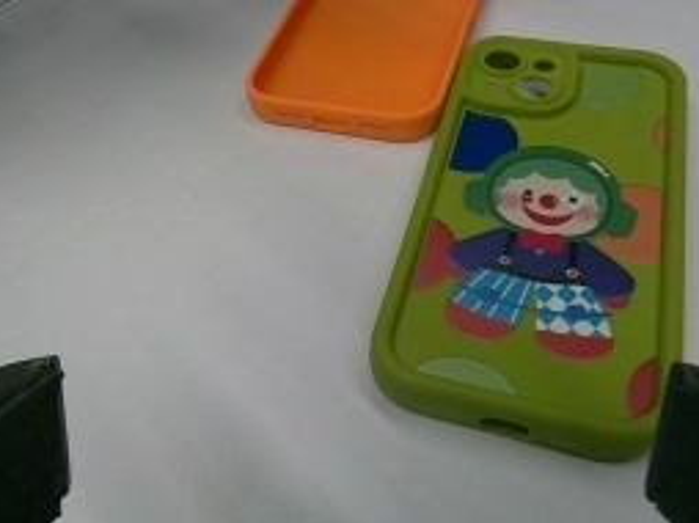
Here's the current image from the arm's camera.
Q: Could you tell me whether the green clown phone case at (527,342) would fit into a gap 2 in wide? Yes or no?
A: No.
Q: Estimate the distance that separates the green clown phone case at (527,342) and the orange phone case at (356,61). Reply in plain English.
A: That's roughly 5.7 in.
